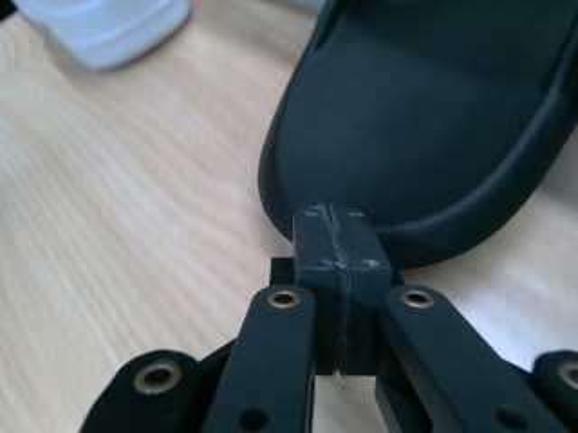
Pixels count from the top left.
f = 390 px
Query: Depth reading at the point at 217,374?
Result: about 65 millimeters
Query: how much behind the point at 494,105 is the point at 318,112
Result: about 34 millimeters
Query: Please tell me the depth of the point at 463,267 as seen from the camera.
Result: about 125 millimeters
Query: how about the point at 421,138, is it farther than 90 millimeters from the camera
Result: yes
